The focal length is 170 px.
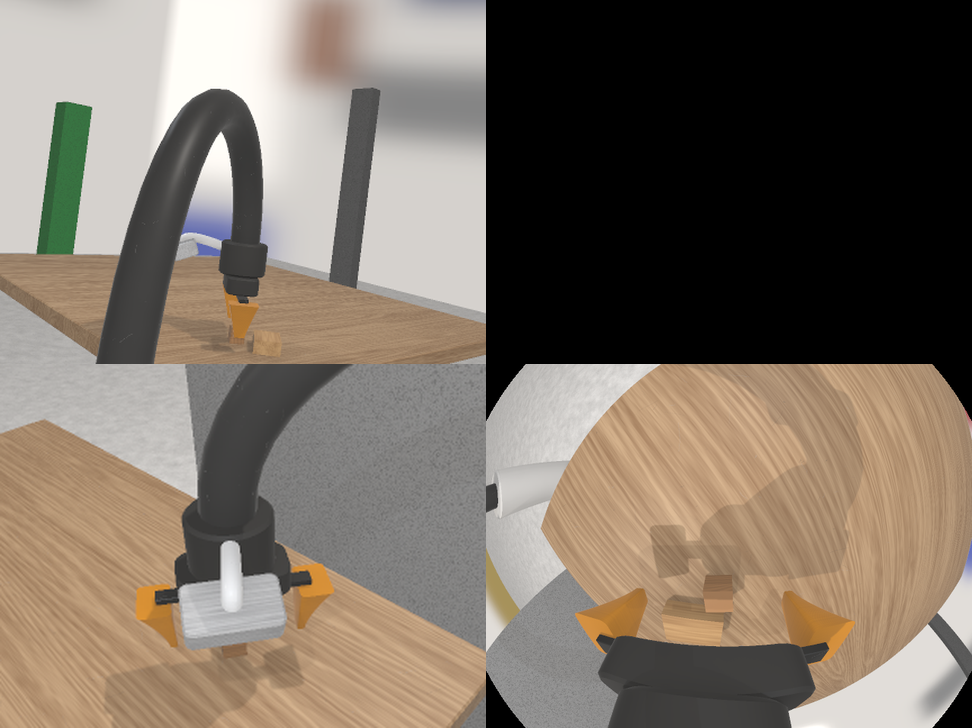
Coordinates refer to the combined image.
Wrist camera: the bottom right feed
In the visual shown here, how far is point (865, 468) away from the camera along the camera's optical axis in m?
0.10

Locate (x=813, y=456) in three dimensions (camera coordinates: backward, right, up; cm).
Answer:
(-10.4, 6.3, 6.7)

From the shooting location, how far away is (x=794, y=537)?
0.426ft

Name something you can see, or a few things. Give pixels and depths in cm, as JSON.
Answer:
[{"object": "block", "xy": [718, 593], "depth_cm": 12.3}]

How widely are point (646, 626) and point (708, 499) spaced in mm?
164

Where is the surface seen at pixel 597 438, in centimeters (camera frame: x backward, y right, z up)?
(-9.2, -11.1, 9.1)

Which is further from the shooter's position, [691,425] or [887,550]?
[887,550]

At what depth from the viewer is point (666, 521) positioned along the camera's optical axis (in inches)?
4.86

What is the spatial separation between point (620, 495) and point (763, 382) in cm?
14.1

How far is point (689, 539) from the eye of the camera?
13.0cm

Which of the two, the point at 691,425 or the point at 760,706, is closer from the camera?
the point at 760,706

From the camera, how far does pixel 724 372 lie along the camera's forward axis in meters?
0.08

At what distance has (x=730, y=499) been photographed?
0.12 m

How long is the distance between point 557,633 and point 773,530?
57.7 cm

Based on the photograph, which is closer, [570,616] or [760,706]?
[760,706]

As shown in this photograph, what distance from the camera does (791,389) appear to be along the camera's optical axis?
0.08 m

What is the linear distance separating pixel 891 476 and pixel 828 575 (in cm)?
12.5

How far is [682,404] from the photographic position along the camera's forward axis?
0.290 feet
